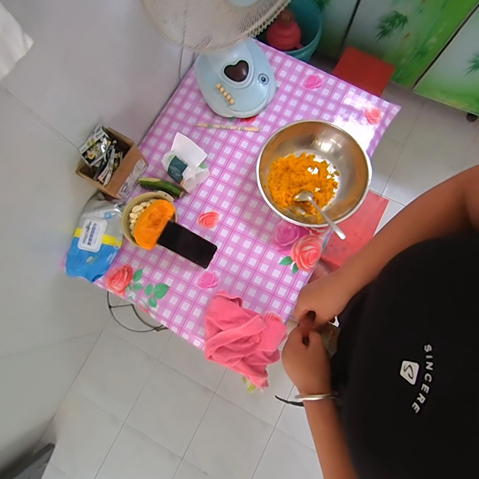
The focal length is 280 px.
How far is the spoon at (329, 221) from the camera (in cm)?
76.8
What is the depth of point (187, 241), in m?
0.765
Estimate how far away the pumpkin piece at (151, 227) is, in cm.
74.7
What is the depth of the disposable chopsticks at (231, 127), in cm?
88.2
